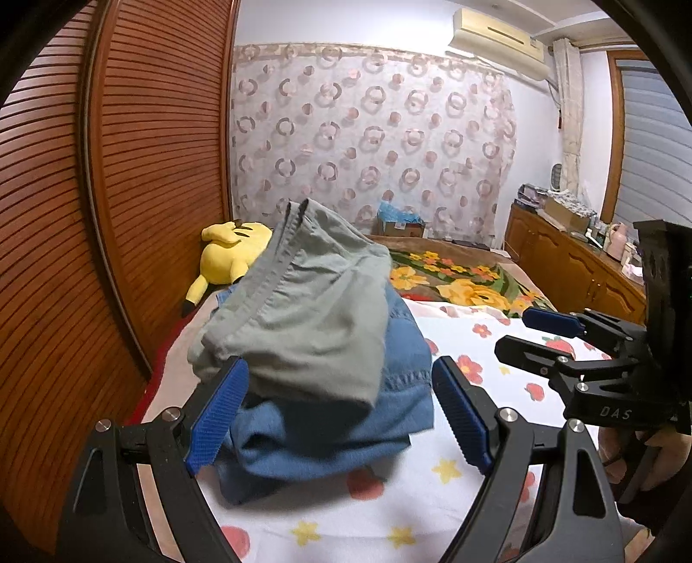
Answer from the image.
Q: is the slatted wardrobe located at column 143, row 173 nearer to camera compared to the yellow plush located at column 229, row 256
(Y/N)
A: Y
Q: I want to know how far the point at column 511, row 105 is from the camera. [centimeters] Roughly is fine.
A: 139 cm
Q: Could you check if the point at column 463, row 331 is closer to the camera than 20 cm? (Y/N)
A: N
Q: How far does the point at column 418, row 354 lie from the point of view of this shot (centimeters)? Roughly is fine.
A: 20 cm
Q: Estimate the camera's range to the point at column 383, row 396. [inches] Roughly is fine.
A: 7 in
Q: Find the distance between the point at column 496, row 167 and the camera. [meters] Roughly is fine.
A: 1.67 m
